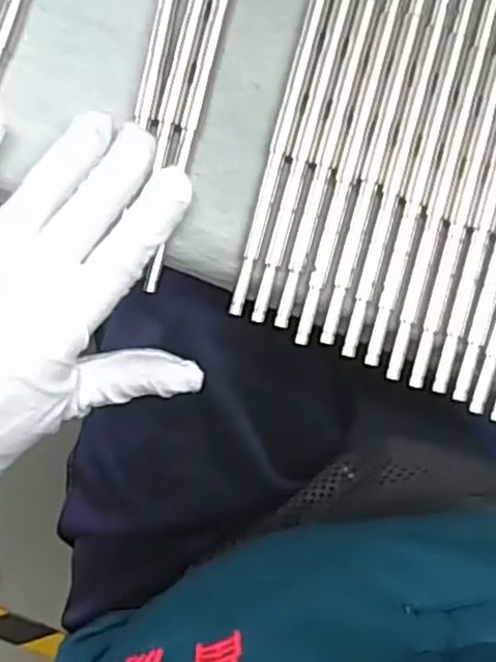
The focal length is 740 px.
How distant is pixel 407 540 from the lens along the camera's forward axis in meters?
0.259

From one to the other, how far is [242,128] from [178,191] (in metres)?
0.042

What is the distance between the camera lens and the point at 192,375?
11.85 inches

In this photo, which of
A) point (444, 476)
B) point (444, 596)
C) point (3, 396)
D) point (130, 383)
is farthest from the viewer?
point (444, 476)

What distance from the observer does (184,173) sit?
294mm

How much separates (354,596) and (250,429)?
15.3cm

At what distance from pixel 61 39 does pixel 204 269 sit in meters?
0.115

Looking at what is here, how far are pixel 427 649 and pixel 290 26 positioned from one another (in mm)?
237

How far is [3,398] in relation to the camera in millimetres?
265

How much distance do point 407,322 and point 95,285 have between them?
12.8 cm

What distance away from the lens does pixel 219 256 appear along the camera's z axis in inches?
12.07

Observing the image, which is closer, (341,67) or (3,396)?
(3,396)

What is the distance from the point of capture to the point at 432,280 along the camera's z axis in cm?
31.1

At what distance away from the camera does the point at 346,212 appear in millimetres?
307

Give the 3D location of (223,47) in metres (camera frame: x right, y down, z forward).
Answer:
(-0.010, -0.121, 0.306)

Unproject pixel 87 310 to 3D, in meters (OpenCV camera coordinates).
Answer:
(-0.061, -0.008, 0.277)

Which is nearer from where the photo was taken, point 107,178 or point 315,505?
point 107,178

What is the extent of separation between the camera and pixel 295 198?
0.999 feet

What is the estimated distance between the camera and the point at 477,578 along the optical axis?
0.240 metres

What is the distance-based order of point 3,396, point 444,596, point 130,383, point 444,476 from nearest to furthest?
point 444,596, point 3,396, point 130,383, point 444,476

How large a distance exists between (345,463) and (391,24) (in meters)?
0.222

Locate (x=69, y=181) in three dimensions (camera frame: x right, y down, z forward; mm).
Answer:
(-71, -60, 284)

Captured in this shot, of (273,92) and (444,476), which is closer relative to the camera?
(273,92)
